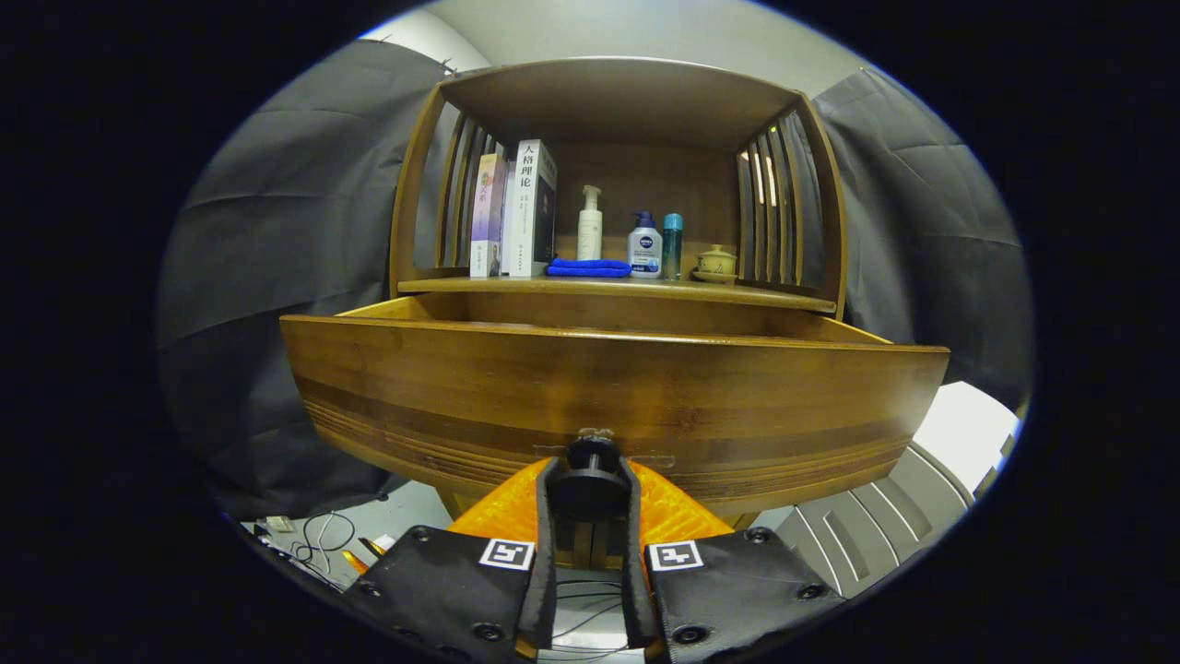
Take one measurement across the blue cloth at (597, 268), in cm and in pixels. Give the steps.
Real span ≈ 13.4 cm
Opposite edges: (548, 266), (631, 270)
Apparent span = √((631 − 548)² + (270 − 266)²) = 83 px
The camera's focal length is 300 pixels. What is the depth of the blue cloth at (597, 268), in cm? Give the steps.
Distance from the camera = focal length × real span / apparent span = 300 × 13.4 / 83 = 48.4 cm
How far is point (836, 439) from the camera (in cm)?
14.6
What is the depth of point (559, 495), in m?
0.112
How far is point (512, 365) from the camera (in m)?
0.141
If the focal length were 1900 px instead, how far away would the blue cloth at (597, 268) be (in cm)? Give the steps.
Distance from the camera = focal length × real span / apparent span = 1900 × 13.4 / 83 = 306.7 cm
